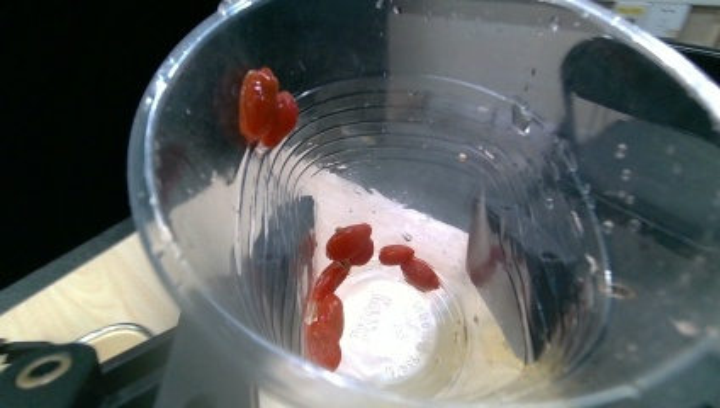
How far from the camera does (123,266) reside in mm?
512

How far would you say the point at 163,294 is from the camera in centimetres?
46.4

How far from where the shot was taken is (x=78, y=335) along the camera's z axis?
1.432ft

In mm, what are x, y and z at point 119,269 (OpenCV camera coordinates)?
(-332, 91, 507)

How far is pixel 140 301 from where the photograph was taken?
462mm

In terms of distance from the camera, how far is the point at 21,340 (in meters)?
0.441

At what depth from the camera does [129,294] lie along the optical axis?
0.472 m

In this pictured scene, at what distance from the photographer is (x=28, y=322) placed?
18.12 inches

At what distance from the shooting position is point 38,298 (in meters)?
0.486

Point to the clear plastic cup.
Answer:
(425, 357)
